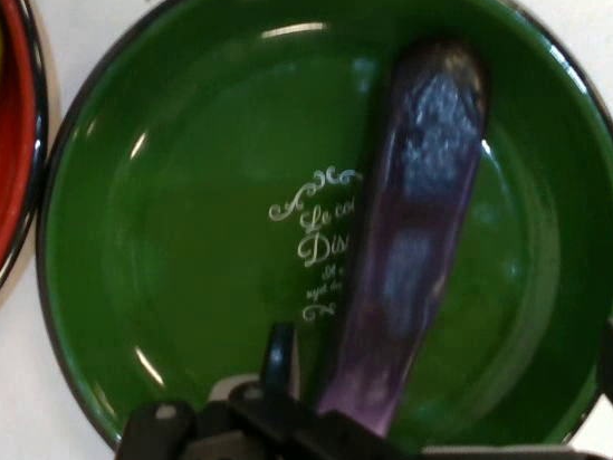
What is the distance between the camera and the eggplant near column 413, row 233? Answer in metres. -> 0.251 m
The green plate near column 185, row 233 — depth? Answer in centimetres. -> 28.2 cm
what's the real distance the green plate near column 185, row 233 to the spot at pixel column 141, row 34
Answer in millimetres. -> 82 mm
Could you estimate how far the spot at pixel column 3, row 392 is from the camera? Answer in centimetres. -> 28.5 cm
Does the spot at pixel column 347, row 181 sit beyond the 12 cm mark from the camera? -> yes
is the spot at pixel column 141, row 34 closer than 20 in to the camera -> yes
